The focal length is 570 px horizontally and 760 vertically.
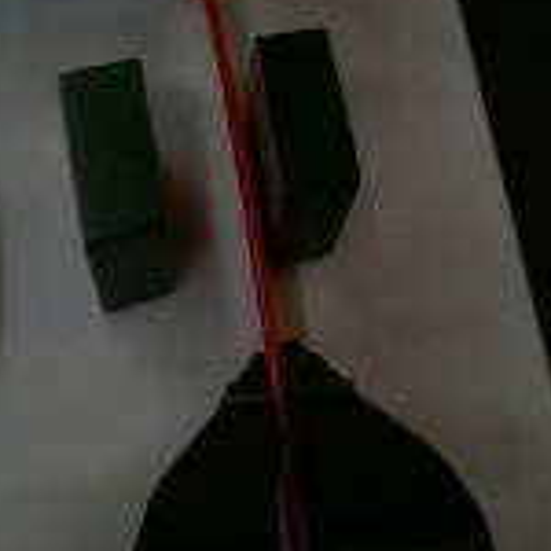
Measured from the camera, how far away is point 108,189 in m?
0.121

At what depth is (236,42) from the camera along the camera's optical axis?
17.5 centimetres

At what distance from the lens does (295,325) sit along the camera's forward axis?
0.510 ft

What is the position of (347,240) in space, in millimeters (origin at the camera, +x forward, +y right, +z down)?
(164, 20, -7)

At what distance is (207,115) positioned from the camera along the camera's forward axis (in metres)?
0.169

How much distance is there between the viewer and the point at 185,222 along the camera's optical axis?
0.525 ft

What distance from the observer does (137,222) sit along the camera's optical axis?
12.0 cm

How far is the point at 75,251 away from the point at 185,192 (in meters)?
0.033

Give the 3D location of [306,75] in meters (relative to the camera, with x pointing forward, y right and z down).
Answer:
(0.134, 0.007, -0.035)

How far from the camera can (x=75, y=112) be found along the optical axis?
0.124m

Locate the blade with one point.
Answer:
(236,123)

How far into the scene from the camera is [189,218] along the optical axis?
0.526ft
